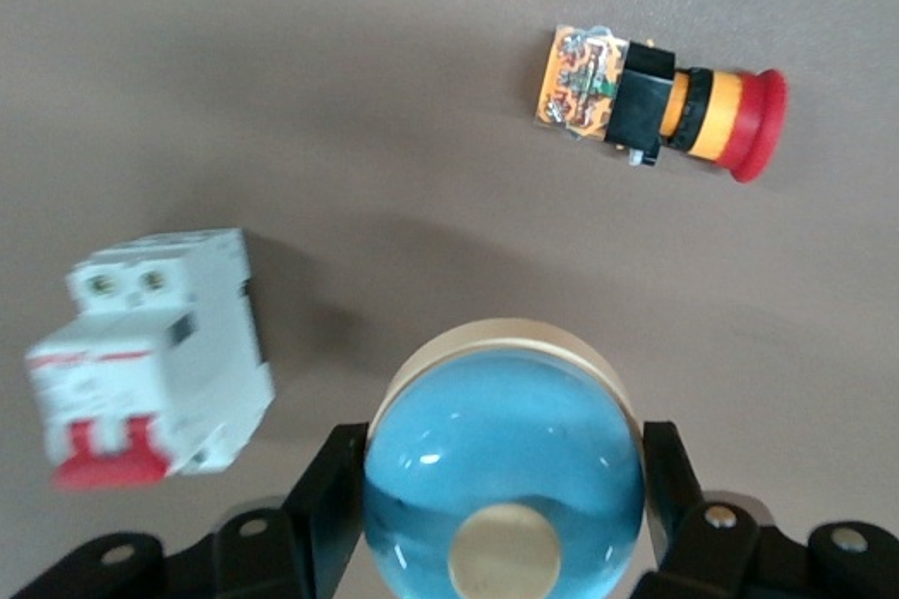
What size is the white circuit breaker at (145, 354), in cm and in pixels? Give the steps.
Physical size ~ 7.8 cm
Edge pixels: (123, 243), (169, 474)
Size in the image = sqrt((169 - 123)**2 + (474 - 243)**2) = 236 px
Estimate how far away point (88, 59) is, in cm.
23.3
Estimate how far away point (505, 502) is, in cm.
11.8
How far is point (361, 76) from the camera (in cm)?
23.5
